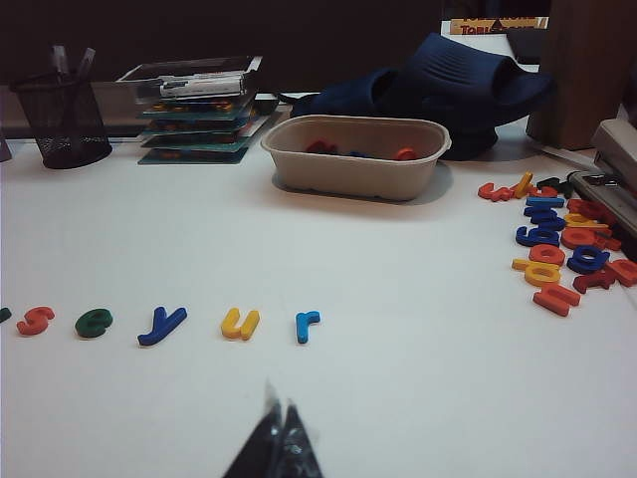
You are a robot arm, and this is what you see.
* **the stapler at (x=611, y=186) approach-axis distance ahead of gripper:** 32 centimetres
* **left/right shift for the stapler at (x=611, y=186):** 27 centimetres to the right
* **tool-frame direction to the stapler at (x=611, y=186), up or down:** down
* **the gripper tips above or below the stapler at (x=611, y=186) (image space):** below
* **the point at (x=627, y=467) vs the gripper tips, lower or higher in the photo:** lower
